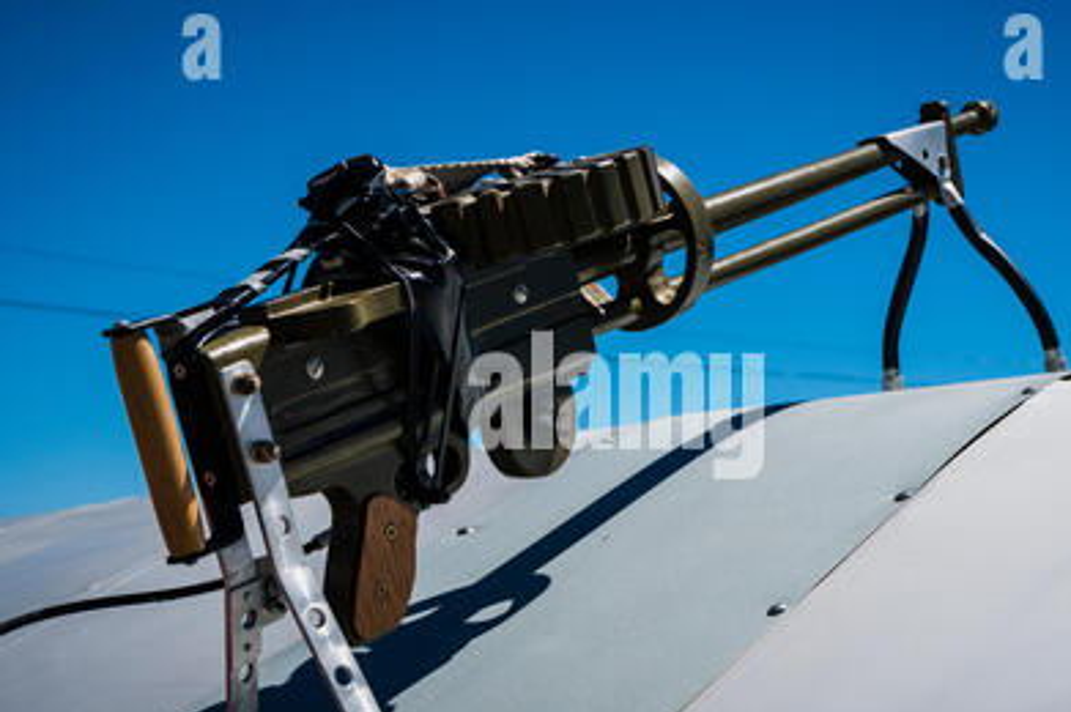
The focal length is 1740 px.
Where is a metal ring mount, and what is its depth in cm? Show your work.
Location: (650, 272)
Edge pixels: (650, 327), (691, 184)
Apparent span = sqrt((691 - 650)**2 + (327 - 184)**2) = 149 px
True span ~ 14.7 cm
Depth = focal length * true span / apparent span = 1740 * 14.7 / 149 = 171.7 cm
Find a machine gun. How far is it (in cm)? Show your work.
Location: (412, 365)
Edge pixels: (165, 521), (979, 102)
Apparent span = sqrt((979 - 165)**2 + (521 - 102)**2) = 916 px
True span ~ 76.1 cm
Depth = focal length * true span / apparent span = 1740 * 76.1 / 916 = 144.6 cm
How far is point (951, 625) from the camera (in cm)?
134.9
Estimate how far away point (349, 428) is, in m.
1.417
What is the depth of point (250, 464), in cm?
133.4
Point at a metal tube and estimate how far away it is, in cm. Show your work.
Location: (820, 176)
Edge pixels: (710, 217), (995, 110)
Apparent span = sqrt((995 - 710)**2 + (217 - 110)**2) = 304 px
True span ~ 32.6 cm
Depth = focal length * true span / apparent span = 1740 * 32.6 / 304 = 186.6 cm
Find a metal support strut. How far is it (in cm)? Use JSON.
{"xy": [302, 609], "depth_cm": 134.7}
